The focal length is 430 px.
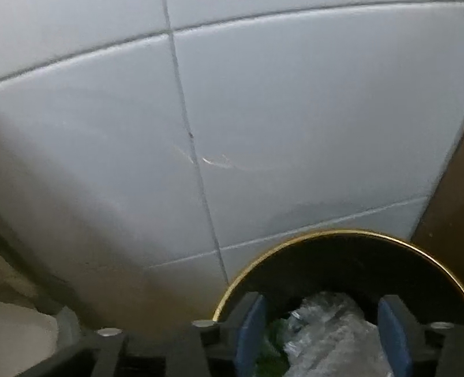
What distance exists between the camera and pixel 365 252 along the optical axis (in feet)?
1.153

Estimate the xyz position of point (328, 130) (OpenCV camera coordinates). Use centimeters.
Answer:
(6.9, -4.2, 30.4)

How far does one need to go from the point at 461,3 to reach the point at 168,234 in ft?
0.930

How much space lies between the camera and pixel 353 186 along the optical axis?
0.366 m

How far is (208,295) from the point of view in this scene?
1.478 feet

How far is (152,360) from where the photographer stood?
0.085 metres

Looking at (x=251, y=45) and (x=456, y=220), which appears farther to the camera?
(x=456, y=220)

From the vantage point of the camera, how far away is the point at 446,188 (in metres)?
0.365

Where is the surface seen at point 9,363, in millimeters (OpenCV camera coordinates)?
(-197, 142, 310)

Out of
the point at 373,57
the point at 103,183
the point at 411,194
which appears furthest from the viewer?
the point at 411,194

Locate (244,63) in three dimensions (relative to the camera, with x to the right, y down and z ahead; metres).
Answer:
(0.006, -0.073, 0.247)

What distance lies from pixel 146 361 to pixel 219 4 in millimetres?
185

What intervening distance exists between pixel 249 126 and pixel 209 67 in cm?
5.8

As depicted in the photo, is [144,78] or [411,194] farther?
[411,194]

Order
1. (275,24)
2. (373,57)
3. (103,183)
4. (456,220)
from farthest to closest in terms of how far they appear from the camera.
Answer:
(456,220) > (103,183) > (373,57) > (275,24)

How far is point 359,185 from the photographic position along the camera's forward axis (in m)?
0.368

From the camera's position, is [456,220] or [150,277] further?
[150,277]

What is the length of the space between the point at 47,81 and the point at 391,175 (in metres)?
0.289

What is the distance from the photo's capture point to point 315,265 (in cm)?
36.7

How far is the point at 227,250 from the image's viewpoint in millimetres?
398

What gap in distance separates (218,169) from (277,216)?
0.293 feet

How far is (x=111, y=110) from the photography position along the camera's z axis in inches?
9.87

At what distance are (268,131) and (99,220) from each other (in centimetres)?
14.7
